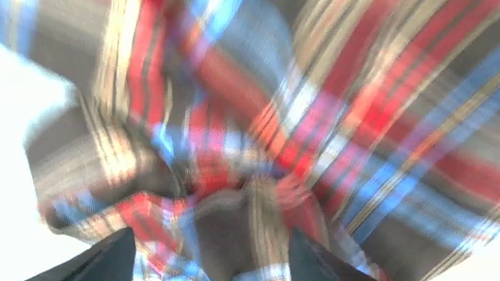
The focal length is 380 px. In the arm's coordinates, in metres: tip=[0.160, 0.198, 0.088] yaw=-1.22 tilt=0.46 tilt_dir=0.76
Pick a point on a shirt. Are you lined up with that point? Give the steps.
Shirt: pixel (335, 100)
Where the gripper would land: (240, 168)
Gap right in the image: about 0.047 m
Gap up in the image: about 0.039 m
Image right, in the arm's axes = (cos(yaw), sin(yaw)) = (cos(-1.22), sin(-1.22)) = (0.344, -0.939)
Image up, in the arm's axes = (-sin(yaw), cos(yaw)) = (0.939, 0.344)
Move = gap right * image right + gap up * image up = 0.047 * (0.344, -0.939) + 0.039 * (0.939, 0.344) = (0.053, -0.031) m
Target = tip + move = (0.160, 0.198) + (0.053, -0.031) = (0.213, 0.167) m
Length of the move = sqrt(0.053^2 + (-0.031)^2) = 0.061 m
Lined up (within 0.02 m)? 0.061 >= 0.02, so no
